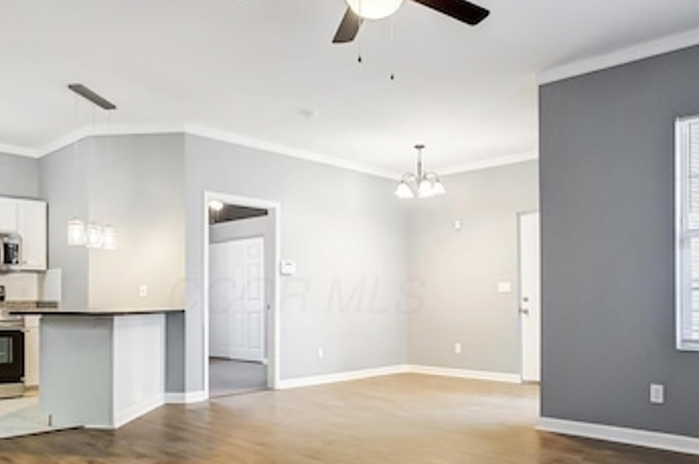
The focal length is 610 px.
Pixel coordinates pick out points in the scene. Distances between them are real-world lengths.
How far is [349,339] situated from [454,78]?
12.7 ft

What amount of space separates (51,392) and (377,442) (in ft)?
8.89

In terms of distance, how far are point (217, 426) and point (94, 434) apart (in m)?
0.97

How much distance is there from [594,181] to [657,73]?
82 centimetres

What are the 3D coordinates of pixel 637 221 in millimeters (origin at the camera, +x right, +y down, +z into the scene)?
(2056, -48, 4631)

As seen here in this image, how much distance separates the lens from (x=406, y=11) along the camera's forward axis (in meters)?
3.98

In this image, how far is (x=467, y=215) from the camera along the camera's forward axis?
8307 mm

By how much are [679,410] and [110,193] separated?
5372 millimetres

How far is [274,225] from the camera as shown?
7.02m

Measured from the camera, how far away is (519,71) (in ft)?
16.8

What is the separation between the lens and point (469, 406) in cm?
595

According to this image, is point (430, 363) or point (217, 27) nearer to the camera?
point (217, 27)

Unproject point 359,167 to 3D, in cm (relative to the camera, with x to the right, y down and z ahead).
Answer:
(10, -82, 819)

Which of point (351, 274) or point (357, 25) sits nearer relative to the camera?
point (357, 25)

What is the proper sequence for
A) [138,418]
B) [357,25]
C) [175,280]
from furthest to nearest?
[175,280]
[138,418]
[357,25]

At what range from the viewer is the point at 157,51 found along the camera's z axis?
4.43 m

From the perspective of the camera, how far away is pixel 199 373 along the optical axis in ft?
19.8

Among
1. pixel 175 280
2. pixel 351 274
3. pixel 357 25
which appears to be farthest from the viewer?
pixel 351 274

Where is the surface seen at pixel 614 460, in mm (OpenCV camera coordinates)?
(1709, 1500, 3983)

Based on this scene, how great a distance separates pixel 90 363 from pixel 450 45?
3672 mm

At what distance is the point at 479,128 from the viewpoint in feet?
22.0

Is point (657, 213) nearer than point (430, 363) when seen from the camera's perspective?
Yes

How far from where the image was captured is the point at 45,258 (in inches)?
270
